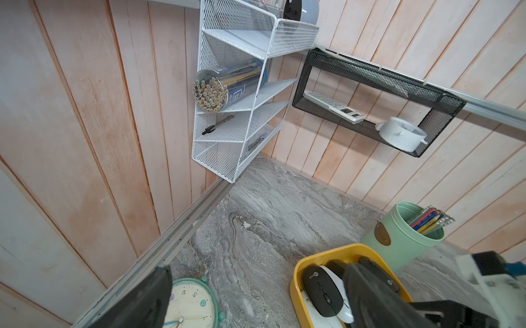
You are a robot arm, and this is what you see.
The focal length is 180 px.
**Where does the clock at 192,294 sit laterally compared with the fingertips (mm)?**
left by 122 millimetres

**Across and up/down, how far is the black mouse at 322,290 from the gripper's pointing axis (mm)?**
right by 119 millimetres, then down by 259 millimetres

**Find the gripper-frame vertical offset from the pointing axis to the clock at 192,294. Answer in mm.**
down by 265 millimetres

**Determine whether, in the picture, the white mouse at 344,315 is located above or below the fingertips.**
below

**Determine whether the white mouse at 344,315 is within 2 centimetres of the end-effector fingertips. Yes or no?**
no

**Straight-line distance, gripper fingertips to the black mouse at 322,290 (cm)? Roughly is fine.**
32 centimetres

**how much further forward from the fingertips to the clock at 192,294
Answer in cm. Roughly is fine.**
14 centimetres

